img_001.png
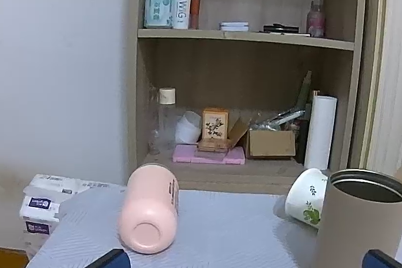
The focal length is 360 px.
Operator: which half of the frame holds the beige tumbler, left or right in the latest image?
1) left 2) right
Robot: 2)
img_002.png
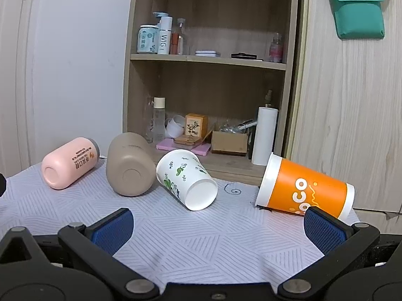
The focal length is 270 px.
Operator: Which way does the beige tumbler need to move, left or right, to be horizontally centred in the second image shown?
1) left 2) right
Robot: 2)
